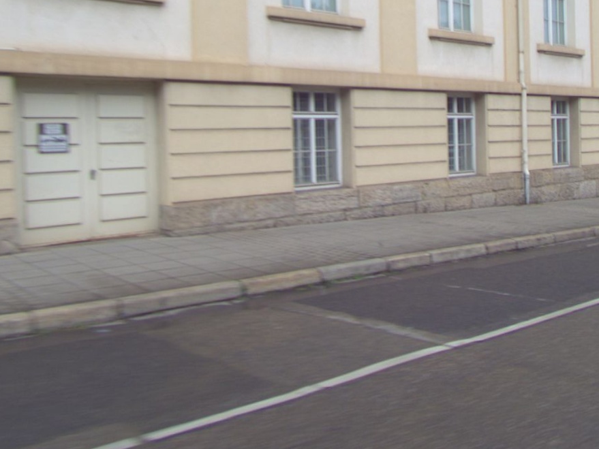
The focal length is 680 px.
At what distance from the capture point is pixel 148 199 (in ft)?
37.2

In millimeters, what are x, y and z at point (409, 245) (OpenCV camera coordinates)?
(1658, 307, 10226)

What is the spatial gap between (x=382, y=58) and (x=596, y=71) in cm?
901

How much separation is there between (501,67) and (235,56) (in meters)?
8.03

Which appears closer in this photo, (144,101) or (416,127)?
(144,101)

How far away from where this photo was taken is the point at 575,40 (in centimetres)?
1899

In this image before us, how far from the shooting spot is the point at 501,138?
16637 mm

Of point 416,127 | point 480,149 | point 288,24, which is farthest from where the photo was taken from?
point 480,149

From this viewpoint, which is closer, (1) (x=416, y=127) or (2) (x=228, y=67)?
(2) (x=228, y=67)

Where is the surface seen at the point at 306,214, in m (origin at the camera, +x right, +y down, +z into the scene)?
(0.14, -0.18, 12.86)

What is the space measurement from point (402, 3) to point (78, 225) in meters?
8.06

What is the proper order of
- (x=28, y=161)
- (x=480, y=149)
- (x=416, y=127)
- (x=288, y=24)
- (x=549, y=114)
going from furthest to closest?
(x=549, y=114) → (x=480, y=149) → (x=416, y=127) → (x=288, y=24) → (x=28, y=161)

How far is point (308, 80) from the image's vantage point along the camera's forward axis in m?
12.6

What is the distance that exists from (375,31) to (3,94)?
7.52 m

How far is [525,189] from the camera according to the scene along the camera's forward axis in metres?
17.2

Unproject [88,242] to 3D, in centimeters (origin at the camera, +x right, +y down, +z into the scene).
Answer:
(-320, 25, 1061)

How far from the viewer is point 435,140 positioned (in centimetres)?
1506

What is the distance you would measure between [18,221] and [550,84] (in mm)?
13746

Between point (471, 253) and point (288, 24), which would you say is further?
point (288, 24)

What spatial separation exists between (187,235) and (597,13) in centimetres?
1485

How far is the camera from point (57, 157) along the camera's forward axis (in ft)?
34.0

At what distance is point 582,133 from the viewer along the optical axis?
62.8 feet

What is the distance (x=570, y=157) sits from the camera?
63.6 feet
